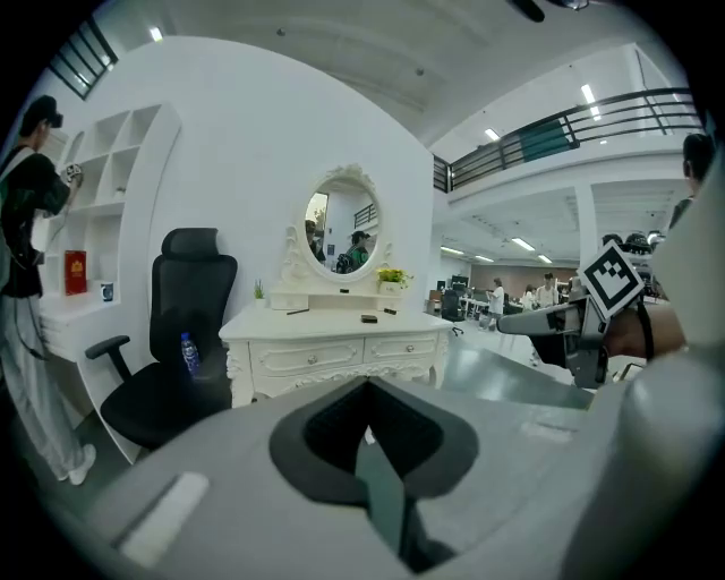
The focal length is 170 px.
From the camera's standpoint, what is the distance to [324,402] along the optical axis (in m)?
0.072

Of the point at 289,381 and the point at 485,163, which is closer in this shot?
the point at 289,381

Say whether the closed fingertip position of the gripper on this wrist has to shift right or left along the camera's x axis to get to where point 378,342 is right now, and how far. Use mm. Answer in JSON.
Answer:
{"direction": "right", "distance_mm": 51}

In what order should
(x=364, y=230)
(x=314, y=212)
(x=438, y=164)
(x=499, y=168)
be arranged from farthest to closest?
(x=438, y=164) → (x=499, y=168) → (x=364, y=230) → (x=314, y=212)

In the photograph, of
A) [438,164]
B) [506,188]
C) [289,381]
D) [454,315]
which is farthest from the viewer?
[454,315]

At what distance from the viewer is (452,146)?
106.53 inches

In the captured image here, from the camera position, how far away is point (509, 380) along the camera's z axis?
1640 millimetres

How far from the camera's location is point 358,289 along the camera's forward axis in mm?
1023

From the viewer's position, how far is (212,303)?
66.4 centimetres

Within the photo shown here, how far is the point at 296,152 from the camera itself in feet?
2.669

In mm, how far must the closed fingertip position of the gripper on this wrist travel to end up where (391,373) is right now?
669

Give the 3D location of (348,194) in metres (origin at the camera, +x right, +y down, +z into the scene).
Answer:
(-0.096, -0.600, 0.960)

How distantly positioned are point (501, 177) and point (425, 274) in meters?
2.229

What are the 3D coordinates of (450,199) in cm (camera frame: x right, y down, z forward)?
(169.2, -181.6, 291.6)

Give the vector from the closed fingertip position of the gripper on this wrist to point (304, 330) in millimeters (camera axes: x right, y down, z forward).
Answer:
(-206, 73, 432)

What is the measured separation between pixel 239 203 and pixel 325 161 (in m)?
0.560

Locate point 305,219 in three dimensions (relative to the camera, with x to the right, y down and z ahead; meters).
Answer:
(-0.310, -0.388, 0.839)

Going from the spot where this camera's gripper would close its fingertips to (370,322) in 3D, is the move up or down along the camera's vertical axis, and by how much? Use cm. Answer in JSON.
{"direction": "down", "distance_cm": 7.3}

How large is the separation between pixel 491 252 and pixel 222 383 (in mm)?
6371

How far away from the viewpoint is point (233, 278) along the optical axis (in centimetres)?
72.7

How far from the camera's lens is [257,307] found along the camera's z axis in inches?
28.50

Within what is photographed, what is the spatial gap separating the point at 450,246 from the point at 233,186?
5.220 metres

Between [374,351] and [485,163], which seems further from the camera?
[485,163]

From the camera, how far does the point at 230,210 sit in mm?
752

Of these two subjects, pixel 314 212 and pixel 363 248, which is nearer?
pixel 314 212

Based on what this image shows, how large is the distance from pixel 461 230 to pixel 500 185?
2179mm

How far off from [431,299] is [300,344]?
4824 millimetres
